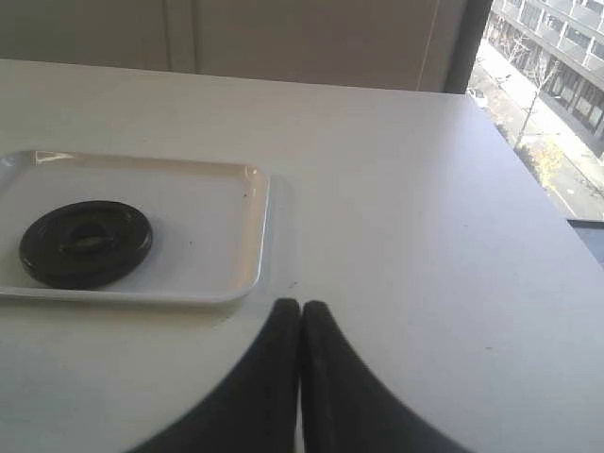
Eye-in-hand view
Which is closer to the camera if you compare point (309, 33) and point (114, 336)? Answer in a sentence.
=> Point (114, 336) is the nearer one.
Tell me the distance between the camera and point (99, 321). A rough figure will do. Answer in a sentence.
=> The camera is 0.32 m from point (99, 321).
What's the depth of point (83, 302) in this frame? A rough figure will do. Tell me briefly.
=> Looks like 0.34 m.
